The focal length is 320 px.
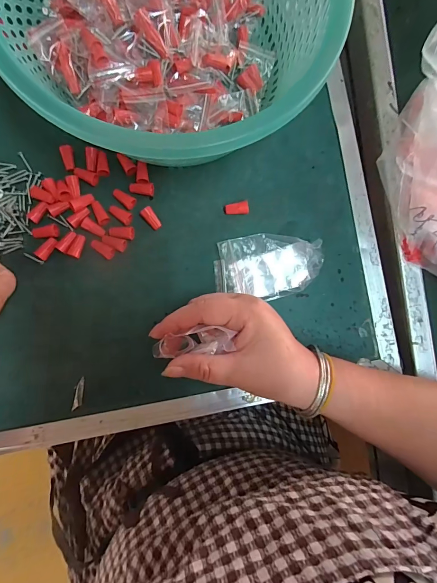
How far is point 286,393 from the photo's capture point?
0.798ft

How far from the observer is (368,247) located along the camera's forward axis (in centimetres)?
33.7

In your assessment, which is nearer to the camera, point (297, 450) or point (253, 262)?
point (253, 262)

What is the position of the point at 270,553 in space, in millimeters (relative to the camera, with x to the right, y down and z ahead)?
(32, 159, 196)

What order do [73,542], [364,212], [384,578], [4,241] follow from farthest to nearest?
[73,542] > [364,212] > [4,241] > [384,578]

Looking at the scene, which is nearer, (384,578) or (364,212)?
(384,578)

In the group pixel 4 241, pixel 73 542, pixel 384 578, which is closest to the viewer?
pixel 384 578

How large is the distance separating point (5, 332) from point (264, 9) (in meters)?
0.414

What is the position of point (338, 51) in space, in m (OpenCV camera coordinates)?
(0.089, -0.178, 0.240)

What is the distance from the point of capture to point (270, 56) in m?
0.341

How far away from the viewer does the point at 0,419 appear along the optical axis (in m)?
0.297

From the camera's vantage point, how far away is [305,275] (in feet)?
1.056

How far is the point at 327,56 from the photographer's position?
242 millimetres

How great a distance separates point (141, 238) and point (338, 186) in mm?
212

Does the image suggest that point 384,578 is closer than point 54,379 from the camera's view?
Yes

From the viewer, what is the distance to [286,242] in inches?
12.75

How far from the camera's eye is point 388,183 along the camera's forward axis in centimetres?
33.6

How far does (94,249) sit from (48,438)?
18.0cm

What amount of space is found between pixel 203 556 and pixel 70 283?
0.244 metres

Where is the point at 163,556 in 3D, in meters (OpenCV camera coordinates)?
(-0.040, 0.193, 0.235)

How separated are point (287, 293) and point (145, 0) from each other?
29.3cm

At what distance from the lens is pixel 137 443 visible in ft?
1.329

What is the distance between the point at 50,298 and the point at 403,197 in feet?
1.176
